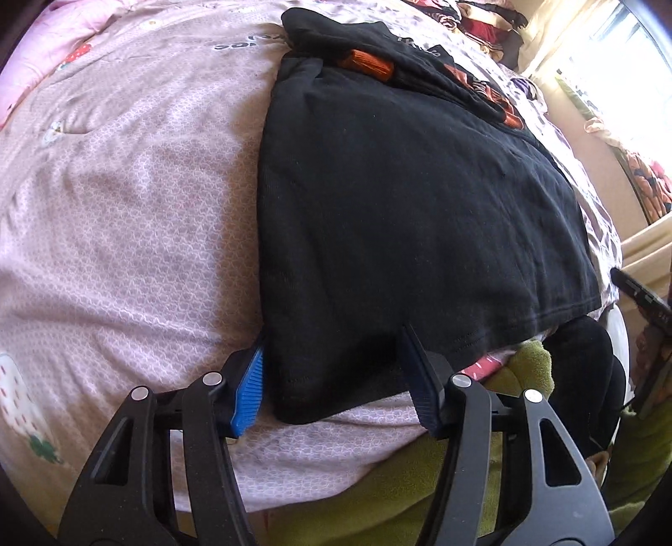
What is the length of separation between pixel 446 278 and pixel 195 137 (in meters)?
0.17

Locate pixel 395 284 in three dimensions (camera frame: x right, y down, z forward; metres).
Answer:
(0.029, 0.008, 0.124)

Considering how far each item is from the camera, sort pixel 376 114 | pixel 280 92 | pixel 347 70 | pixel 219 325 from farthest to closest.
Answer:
1. pixel 347 70
2. pixel 376 114
3. pixel 280 92
4. pixel 219 325

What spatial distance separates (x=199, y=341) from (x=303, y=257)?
0.194 feet

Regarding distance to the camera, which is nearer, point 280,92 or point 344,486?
point 344,486

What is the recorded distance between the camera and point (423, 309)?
126mm

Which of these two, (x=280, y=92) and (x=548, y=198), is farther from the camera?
(x=548, y=198)

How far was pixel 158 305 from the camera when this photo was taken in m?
0.09

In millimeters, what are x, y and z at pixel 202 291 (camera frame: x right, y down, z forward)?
(-58, 10, 103)

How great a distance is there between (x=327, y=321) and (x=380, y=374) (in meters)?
0.04

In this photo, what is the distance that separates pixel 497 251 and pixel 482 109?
0.686 feet

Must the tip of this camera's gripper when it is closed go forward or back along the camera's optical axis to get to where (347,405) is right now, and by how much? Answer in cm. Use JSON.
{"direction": "back", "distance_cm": 2.5}

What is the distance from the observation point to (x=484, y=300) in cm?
14.1

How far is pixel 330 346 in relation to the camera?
107 millimetres

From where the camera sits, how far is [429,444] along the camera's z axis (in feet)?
0.38

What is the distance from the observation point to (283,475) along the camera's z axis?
0.330ft

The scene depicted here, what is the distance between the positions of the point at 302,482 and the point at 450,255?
0.508 feet

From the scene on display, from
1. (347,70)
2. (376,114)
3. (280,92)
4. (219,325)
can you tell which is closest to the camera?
(219,325)

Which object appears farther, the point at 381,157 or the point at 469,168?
the point at 469,168

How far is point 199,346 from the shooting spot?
0.10m

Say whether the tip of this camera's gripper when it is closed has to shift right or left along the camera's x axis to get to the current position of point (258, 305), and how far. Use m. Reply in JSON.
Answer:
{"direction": "left", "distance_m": 0.034}

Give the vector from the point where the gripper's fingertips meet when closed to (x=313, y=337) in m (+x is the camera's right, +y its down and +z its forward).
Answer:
(-0.009, -0.006, -0.026)

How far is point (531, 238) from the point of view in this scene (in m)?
0.18

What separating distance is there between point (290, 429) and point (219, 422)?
5.5cm

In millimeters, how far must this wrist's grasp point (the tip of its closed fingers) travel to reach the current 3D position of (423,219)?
81

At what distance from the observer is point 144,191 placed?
102mm

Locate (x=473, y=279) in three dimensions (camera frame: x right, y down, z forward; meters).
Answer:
(0.084, 0.007, 0.142)
